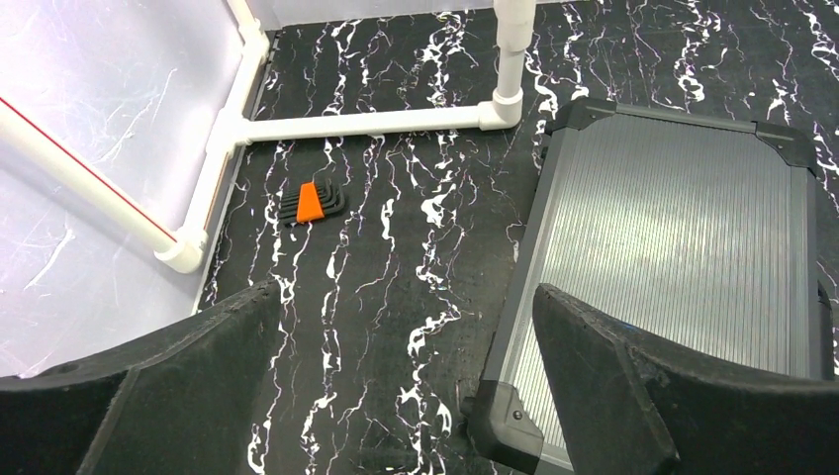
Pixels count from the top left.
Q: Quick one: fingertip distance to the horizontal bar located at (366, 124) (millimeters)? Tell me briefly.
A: About 417 mm from the horizontal bar located at (366, 124).
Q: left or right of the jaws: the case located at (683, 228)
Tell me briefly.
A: Going by the photo, right.
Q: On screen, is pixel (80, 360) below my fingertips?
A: Yes.
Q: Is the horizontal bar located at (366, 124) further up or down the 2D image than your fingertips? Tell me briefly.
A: The horizontal bar located at (366, 124) is further up in the 2D image.
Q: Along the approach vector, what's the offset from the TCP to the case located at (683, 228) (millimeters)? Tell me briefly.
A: Close to 137 mm.
